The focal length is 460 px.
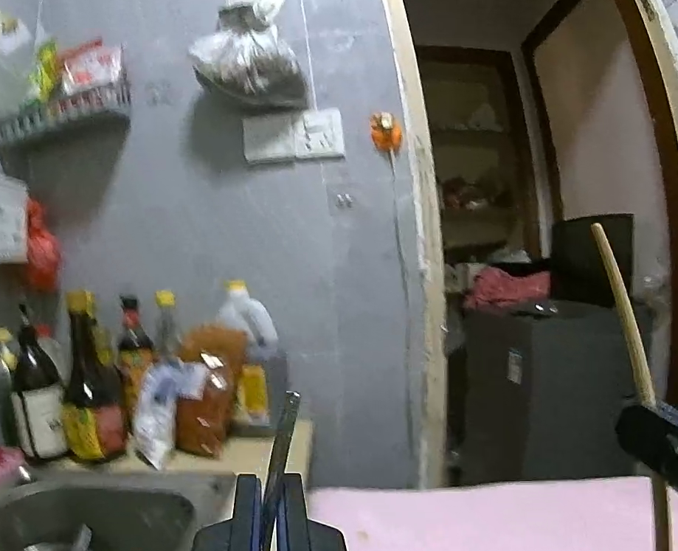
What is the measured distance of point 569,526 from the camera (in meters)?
0.37

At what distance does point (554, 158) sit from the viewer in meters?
1.84

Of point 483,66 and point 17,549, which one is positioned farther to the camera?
point 483,66

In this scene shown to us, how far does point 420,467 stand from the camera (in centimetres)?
78.5

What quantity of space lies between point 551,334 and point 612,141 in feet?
2.59

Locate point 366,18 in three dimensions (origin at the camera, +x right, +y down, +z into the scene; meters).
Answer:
(0.072, -0.501, 0.778)

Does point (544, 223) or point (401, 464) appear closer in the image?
point (401, 464)

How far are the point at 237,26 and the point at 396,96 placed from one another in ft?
0.99

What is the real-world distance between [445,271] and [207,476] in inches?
65.58

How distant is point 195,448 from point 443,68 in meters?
2.08

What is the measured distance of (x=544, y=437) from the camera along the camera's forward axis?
1140 millimetres

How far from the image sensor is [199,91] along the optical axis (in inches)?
30.13

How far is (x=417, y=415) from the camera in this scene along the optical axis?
30.84 inches

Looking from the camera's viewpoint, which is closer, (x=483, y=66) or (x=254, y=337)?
(x=254, y=337)

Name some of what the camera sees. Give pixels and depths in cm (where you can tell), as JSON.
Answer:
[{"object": "thin metal fork", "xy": [285, 436]}, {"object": "dark cabinet", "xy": [541, 392], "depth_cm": 113.7}, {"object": "pink mat", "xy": [482, 539], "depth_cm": 36.6}, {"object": "steel sink", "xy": [143, 510], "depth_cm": 49.5}, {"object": "open doorway", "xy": [519, 244], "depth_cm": 204.9}, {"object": "stick", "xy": [630, 333]}]

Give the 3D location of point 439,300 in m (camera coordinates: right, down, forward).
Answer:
(0.179, 0.040, 0.799)

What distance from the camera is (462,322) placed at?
5.675 feet

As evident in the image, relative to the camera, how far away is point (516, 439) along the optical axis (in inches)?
47.31
